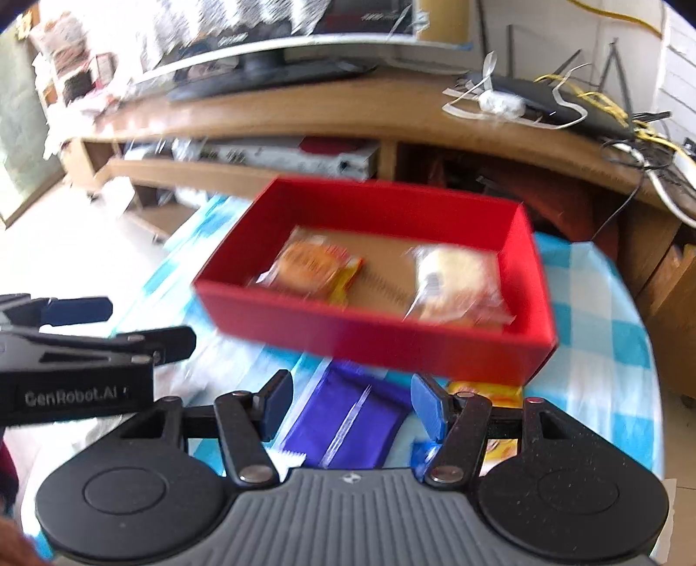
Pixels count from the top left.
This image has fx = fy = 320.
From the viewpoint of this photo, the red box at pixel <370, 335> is 22.9 cm away.
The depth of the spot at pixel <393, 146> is 34.8 cm.
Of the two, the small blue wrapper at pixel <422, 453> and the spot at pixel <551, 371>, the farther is the spot at pixel <551, 371>.
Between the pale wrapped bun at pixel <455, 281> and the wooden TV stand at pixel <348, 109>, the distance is 25.0 cm.
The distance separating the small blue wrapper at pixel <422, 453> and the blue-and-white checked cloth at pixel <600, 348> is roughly 21.4 cm.
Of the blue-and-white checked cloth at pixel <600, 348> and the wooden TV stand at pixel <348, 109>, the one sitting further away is the wooden TV stand.
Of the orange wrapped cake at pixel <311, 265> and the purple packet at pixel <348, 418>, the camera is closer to the purple packet.
